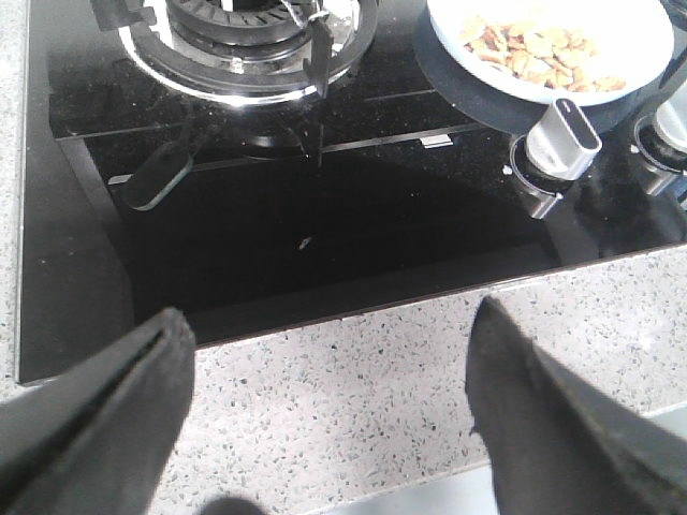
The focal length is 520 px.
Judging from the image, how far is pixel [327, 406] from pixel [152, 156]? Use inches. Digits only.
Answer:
7.1
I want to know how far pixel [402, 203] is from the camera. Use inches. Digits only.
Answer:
12.5
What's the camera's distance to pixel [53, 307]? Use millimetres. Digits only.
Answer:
266
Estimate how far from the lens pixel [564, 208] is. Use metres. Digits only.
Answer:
0.326
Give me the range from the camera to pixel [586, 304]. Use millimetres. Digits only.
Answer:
295
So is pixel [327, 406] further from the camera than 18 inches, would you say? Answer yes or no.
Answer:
No.
